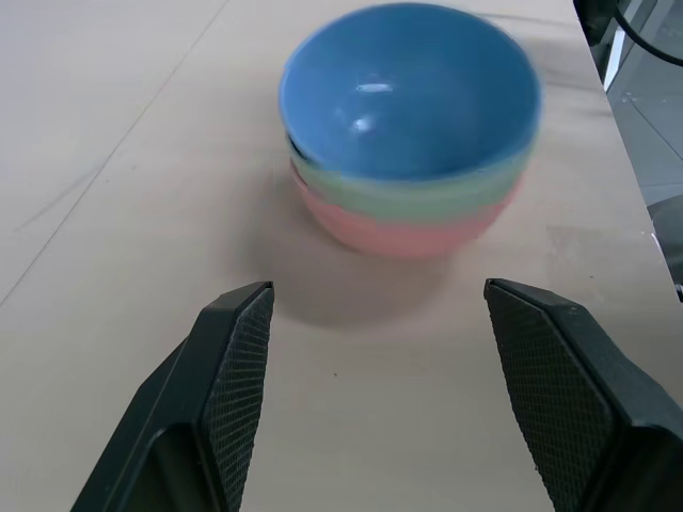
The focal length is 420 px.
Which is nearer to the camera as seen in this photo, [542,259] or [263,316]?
[263,316]

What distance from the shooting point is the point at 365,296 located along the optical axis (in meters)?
0.24

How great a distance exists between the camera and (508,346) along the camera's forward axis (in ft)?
0.30

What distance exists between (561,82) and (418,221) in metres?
0.25

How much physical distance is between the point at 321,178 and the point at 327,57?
0.10m

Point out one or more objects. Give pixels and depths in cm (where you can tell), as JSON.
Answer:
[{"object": "mint-green bowl", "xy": [427, 194]}, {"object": "salmon-pink bowl", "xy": [399, 228], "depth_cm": 21.0}]

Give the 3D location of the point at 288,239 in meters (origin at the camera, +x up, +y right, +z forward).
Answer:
(0.011, -0.032, 0.260)

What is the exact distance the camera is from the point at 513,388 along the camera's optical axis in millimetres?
89

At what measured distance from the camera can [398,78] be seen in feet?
0.90

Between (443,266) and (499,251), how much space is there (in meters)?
0.04

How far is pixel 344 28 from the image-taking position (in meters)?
0.25

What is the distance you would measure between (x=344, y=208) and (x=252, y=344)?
136 millimetres

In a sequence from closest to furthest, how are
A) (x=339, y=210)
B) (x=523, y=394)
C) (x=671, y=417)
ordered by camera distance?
(x=671, y=417), (x=523, y=394), (x=339, y=210)

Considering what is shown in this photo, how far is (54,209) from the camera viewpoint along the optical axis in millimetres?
279

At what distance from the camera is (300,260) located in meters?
0.25

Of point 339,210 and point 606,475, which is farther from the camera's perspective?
point 339,210

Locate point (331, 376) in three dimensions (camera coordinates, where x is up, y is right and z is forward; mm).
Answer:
(-59, -5, 211)

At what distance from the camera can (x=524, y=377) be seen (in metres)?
0.08
